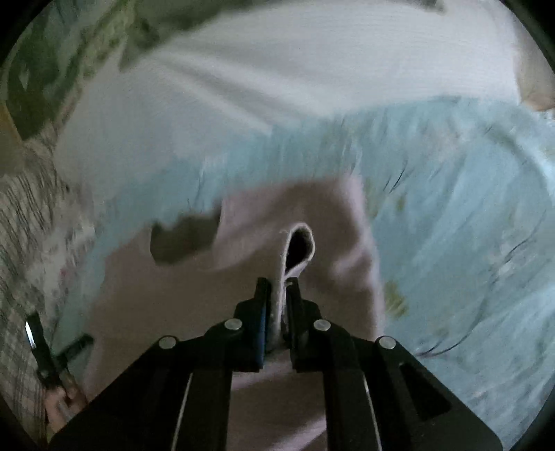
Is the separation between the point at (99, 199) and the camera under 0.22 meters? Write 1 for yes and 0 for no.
0
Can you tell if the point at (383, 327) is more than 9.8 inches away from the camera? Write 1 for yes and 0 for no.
0
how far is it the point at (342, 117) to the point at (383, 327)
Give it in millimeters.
323 millimeters
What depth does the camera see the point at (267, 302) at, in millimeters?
103 millimeters
